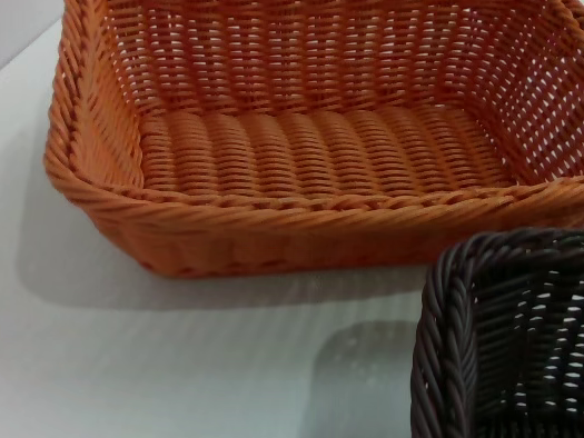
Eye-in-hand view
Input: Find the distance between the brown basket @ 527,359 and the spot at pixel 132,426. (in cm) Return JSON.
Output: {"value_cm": 17.7}
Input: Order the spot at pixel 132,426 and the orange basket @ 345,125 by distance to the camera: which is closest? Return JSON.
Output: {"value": "spot at pixel 132,426"}
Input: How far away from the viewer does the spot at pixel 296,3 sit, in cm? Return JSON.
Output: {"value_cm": 42.1}
